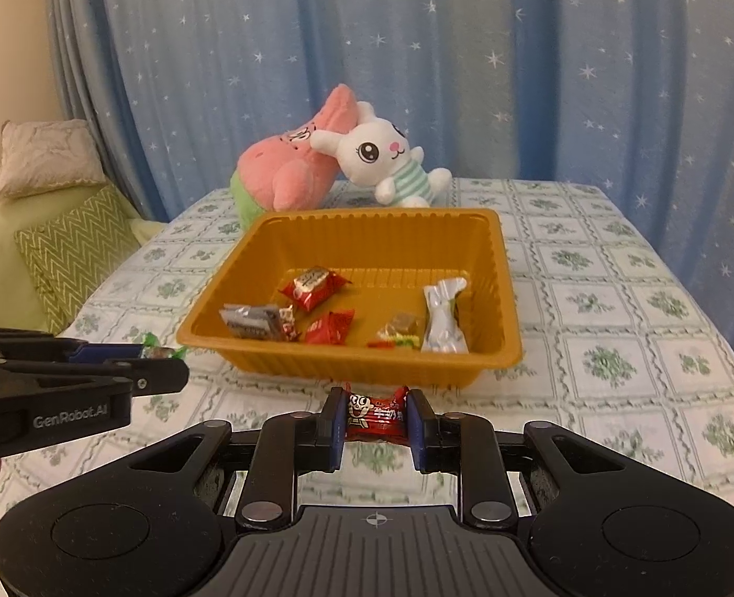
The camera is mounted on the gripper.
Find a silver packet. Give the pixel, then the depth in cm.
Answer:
<445, 315>, 34.4 cm
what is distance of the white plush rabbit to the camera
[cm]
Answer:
50.9
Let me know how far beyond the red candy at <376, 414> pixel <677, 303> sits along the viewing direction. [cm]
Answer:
21.6
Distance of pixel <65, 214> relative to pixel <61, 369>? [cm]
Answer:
128.3
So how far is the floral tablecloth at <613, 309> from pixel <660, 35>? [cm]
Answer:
59.2
